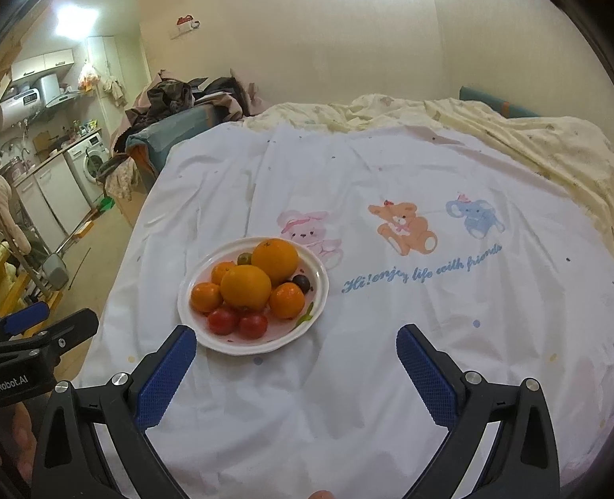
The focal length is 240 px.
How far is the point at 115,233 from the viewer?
1.452 m

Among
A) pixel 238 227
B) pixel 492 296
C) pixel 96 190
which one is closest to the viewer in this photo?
pixel 492 296

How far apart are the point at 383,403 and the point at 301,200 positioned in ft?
1.254

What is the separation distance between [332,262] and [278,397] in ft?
0.645

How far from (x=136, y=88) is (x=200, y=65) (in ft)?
6.436

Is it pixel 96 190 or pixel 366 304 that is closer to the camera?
pixel 366 304

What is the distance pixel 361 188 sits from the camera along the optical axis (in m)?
0.477

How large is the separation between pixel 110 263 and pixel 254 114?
128.0 cm

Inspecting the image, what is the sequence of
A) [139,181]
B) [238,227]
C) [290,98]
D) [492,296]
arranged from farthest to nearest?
1. [290,98]
2. [139,181]
3. [238,227]
4. [492,296]

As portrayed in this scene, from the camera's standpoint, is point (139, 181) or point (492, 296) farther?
point (139, 181)

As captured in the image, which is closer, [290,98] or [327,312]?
[327,312]

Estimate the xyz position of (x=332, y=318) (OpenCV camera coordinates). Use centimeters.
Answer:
(3.0, 8.1, 27.9)

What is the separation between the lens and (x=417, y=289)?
0.295 meters

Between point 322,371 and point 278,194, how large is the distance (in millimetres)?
361

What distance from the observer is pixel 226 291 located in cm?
27.2

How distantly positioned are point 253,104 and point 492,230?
134.8 cm

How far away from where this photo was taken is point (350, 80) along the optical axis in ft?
4.254

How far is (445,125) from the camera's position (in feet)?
2.730

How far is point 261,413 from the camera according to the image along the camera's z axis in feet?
0.653

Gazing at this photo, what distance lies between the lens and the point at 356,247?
35.5 cm

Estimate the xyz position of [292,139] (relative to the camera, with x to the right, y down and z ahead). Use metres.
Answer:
(-0.040, -0.327, 0.675)

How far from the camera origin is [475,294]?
0.864ft

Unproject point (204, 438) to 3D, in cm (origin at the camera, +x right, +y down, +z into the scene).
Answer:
(-9.8, 18.4, 17.0)
